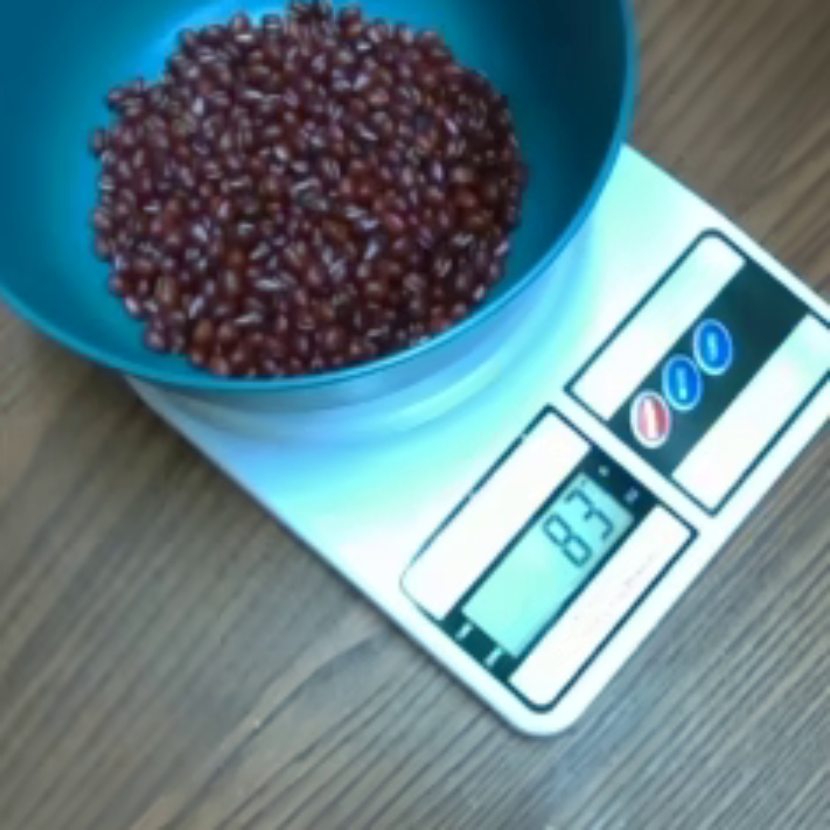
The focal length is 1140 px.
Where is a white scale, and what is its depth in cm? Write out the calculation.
Pixel: (520, 495)
Edges: (340, 569), (678, 186)
Apparent span = sqrt((678 - 340)**2 + (569 - 186)**2) = 511 px
Real span ~ 15.0 cm
Distance from the camera = focal length * real span / apparent span = 1140 * 15.0 / 511 = 33.5 cm
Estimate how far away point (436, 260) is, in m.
0.304
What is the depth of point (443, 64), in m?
0.322
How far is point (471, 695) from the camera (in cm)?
32.3
